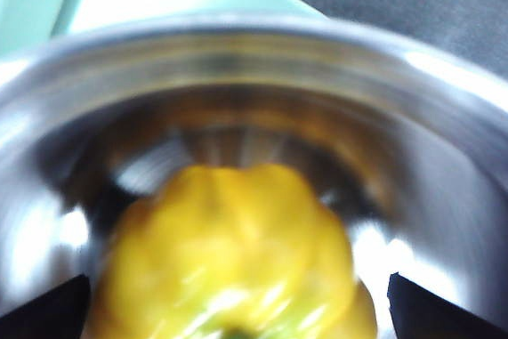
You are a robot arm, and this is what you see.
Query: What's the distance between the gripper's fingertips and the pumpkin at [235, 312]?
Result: 2.9 cm
